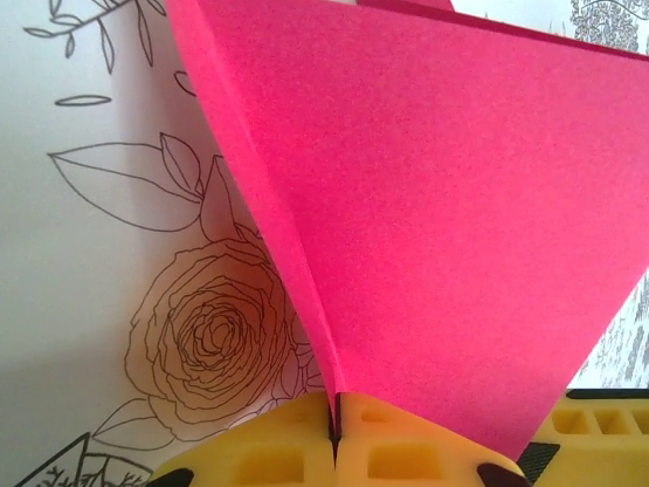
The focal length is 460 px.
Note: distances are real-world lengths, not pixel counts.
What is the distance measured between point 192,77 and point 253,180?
0.066 ft

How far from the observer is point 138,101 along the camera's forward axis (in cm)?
7.4

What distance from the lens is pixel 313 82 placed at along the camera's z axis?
0.260 ft

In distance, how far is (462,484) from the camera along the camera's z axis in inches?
2.26

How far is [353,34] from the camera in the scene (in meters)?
0.076

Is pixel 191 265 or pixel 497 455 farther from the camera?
pixel 191 265

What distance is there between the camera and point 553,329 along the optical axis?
0.337 ft

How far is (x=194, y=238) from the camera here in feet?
0.279

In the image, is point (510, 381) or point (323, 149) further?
point (510, 381)

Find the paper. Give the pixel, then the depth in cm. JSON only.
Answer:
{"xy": [462, 201], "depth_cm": 8.9}

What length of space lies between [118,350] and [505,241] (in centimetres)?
7.6

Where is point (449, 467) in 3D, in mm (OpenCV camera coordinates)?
(17, 31, 62)

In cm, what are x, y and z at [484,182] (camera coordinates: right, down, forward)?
(3.1, -1.2, 8.7)

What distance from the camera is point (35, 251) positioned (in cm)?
6.7

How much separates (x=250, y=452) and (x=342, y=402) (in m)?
0.021

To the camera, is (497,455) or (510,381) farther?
(510,381)

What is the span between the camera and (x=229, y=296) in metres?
0.093
